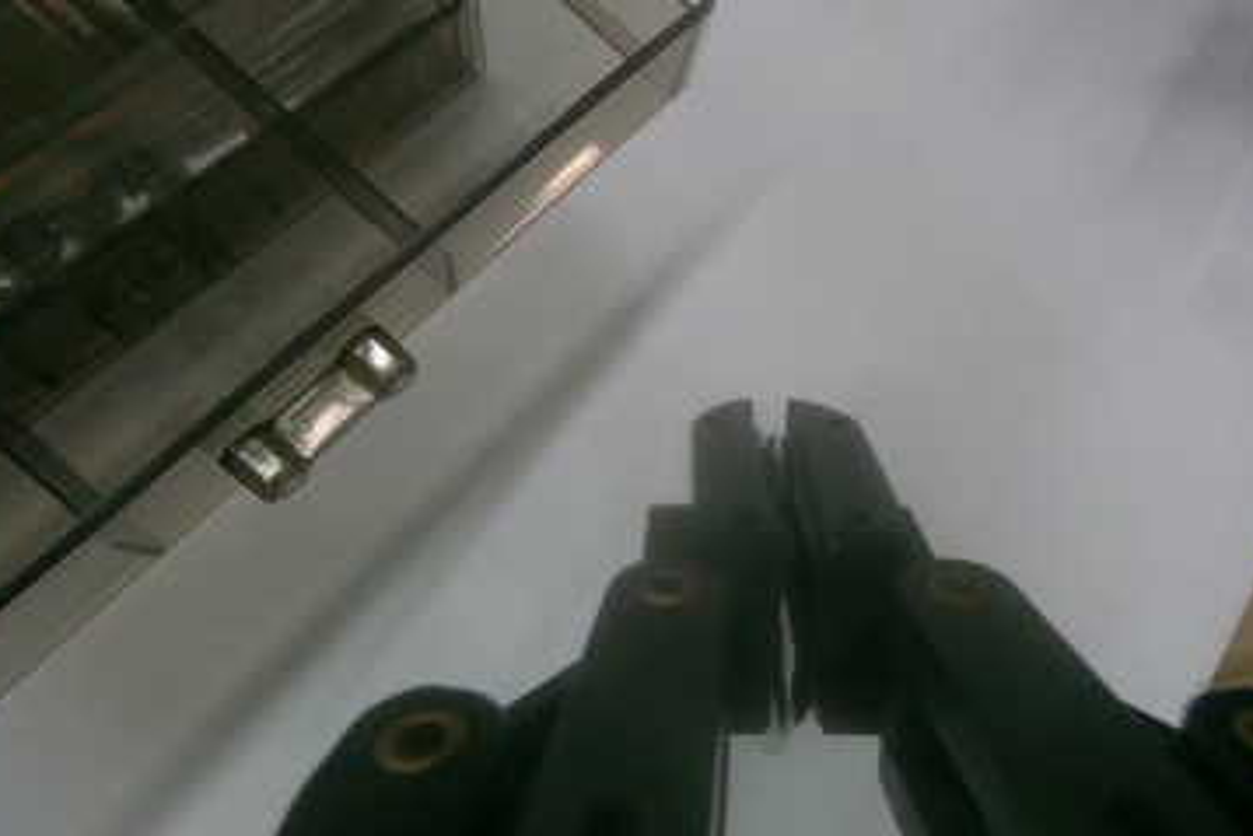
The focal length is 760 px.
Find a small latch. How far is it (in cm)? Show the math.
Position in the image: (271, 456)
Opposite edges: (245, 482), (393, 344)
Span in pixels = √((393 − 245)² + (482 − 344)²) = 202 px
Real span ≈ 3.3 cm
Depth = focal length × real span ÷ span in pixels = 760 × 3.3 ÷ 202 = 12.4 cm
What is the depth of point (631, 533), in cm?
21.8
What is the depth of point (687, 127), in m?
0.261
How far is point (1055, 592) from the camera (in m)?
0.239
